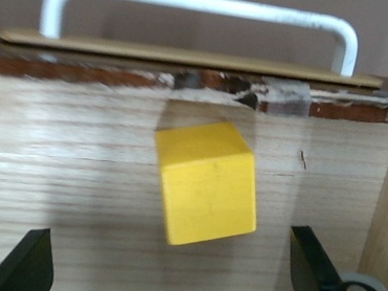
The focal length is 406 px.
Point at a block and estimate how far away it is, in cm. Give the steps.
Location: (207, 182)
Endpoints: (201, 124), (215, 239)
Span in the image = √((215 - 201)² + (239 - 124)²) = 116 px
Real span ≈ 6.2 cm
Depth = focal length · real span / span in the image = 406 · 6.2 / 116 = 21.7 cm
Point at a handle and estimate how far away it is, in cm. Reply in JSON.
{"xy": [197, 6], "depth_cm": 19.7}
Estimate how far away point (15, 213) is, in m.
0.239
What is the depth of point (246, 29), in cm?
36.1
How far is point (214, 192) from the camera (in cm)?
20.0
